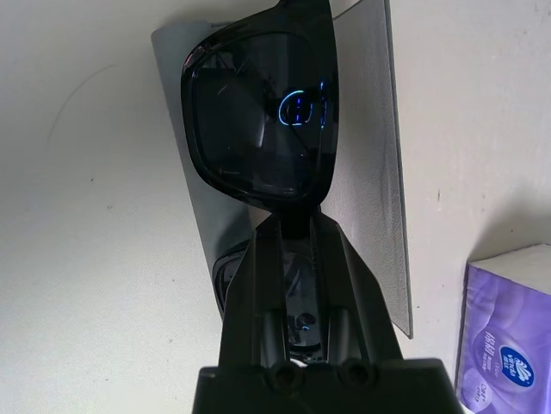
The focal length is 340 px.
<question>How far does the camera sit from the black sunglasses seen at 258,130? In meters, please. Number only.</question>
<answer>0.117</answer>
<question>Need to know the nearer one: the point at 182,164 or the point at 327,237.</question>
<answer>point at 327,237</answer>
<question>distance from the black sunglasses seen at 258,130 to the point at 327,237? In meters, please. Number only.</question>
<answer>0.043</answer>
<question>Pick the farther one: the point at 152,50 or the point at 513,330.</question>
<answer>point at 513,330</answer>
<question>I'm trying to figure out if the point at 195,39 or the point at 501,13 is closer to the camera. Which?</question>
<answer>point at 195,39</answer>
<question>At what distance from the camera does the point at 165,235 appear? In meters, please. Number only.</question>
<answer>0.163</answer>
